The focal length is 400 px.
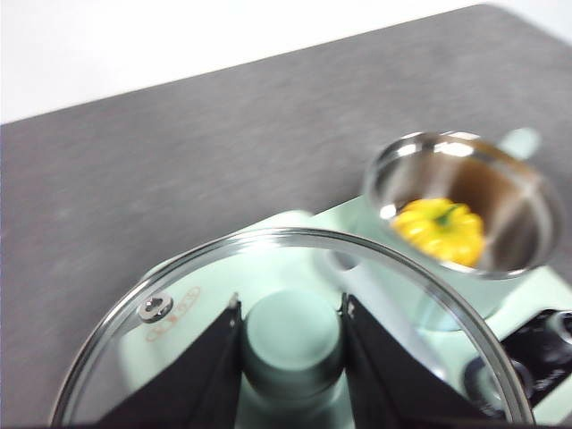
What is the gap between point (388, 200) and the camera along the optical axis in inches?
14.52

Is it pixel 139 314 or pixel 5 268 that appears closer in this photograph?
pixel 139 314

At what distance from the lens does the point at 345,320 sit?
0.107 metres

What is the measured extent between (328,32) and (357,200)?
45.7cm

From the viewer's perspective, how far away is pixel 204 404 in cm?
8.1

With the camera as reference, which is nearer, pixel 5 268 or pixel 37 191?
pixel 5 268

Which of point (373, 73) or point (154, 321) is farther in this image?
point (373, 73)

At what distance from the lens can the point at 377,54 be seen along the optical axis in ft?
2.468

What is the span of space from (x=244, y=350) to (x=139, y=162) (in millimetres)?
468

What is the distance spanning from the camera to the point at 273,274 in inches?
7.30

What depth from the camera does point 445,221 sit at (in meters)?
0.360

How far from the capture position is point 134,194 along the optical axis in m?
0.491

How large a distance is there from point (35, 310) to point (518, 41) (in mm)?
937

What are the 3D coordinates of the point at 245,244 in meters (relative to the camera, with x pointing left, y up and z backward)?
(0.022, -0.014, -0.187)

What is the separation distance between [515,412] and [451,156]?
29.2cm

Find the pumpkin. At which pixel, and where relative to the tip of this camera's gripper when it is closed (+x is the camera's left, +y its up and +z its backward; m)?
[440,231], offset (-0.128, 0.016, -0.232)

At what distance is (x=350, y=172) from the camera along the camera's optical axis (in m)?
0.546

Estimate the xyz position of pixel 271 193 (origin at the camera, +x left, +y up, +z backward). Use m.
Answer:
(0.027, 0.027, -0.510)
